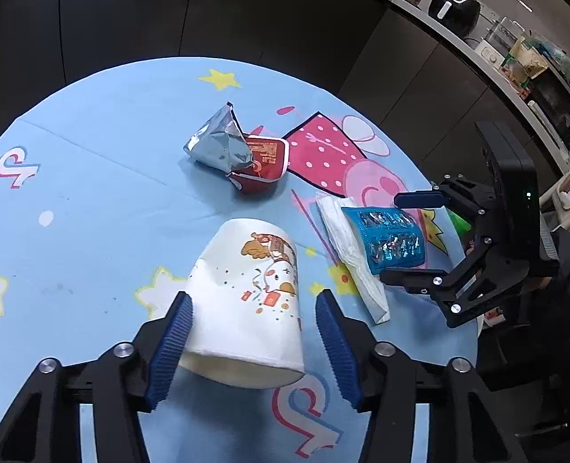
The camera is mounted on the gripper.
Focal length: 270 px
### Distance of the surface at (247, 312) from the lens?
11 centimetres.

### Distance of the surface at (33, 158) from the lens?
15 centimetres.

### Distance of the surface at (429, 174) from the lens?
127 centimetres.

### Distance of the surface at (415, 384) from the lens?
6 centimetres.

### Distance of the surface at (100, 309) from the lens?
13 centimetres.

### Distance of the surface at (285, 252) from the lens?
14 centimetres.

